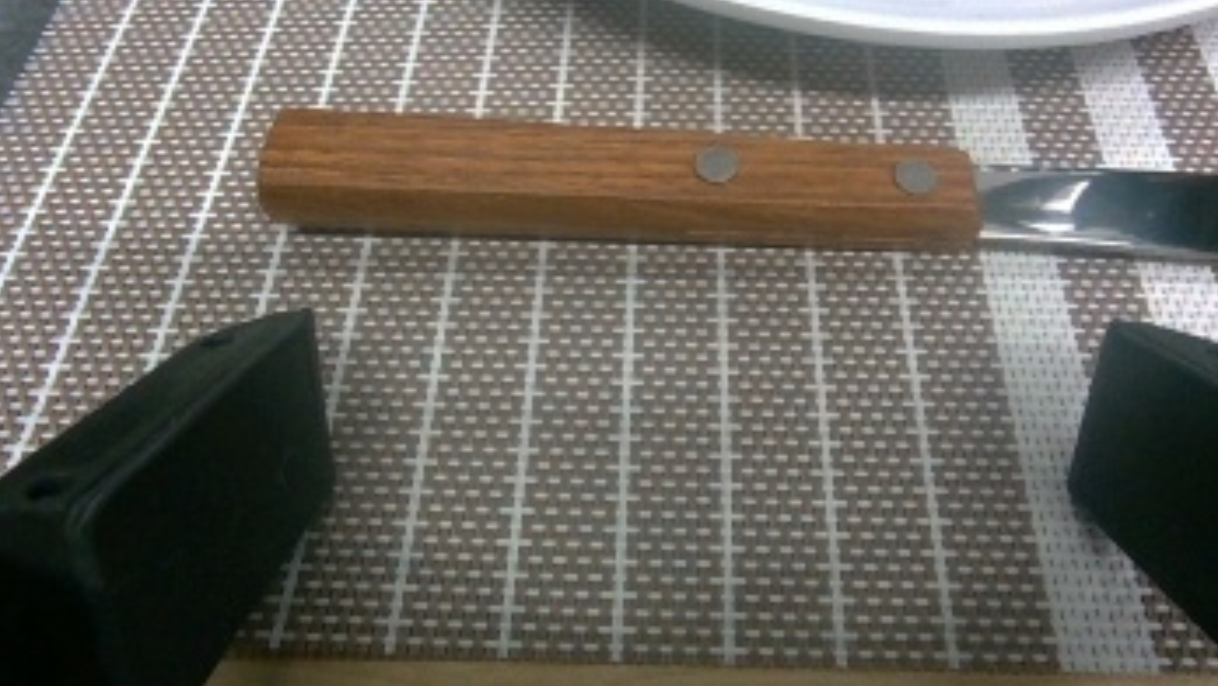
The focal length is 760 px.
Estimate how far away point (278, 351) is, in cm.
7.4
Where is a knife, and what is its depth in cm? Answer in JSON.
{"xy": [386, 173], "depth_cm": 10.4}
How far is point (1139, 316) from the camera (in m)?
0.106
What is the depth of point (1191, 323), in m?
0.106
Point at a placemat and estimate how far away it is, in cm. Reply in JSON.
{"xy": [705, 453], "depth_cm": 9.8}
